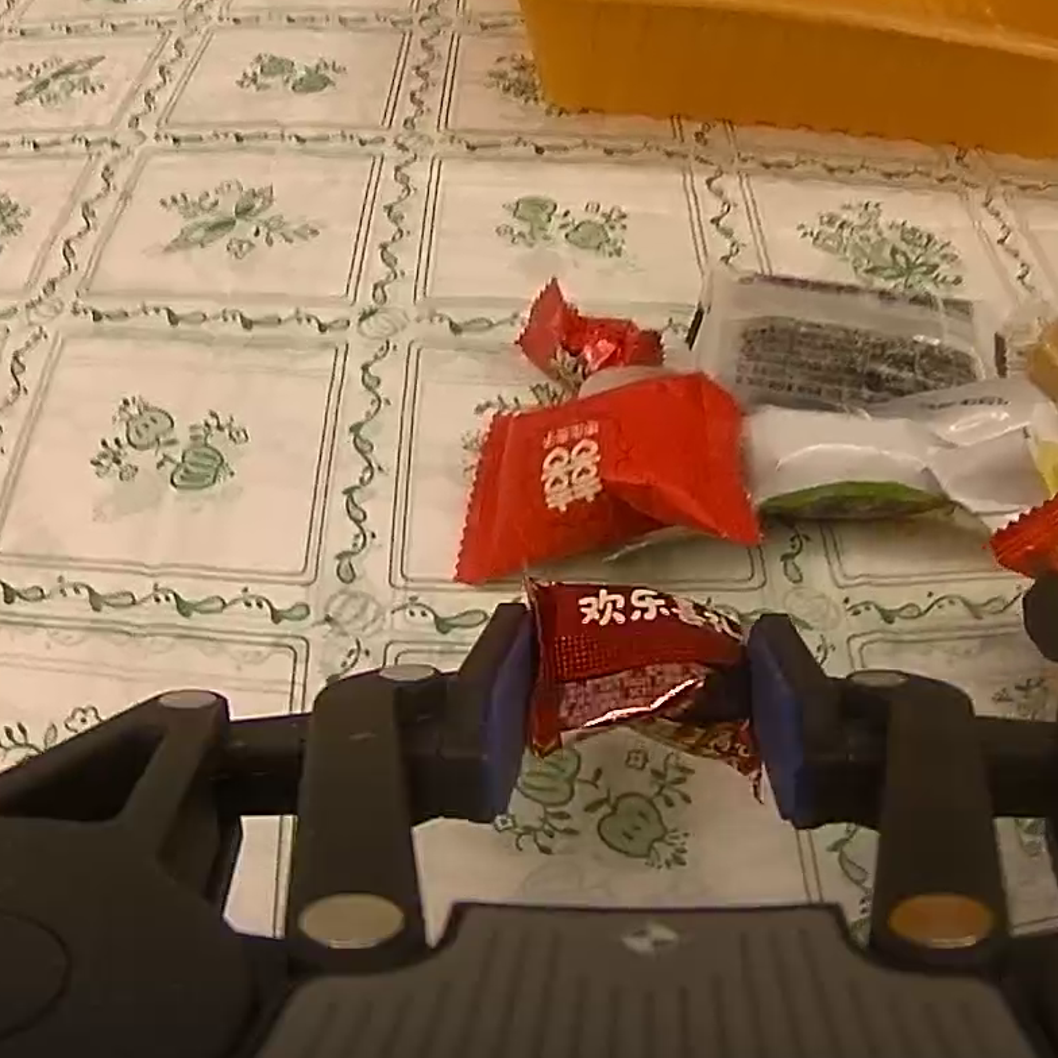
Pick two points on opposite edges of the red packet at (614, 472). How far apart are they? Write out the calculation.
True span ≈ 6.0 cm
Edges: (471, 492), (740, 455)
Apparent span = sqrt((740 - 471)^2 + (492 - 455)^2) = 272 px
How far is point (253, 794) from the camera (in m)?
0.089
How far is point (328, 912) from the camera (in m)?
0.061
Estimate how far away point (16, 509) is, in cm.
20.5
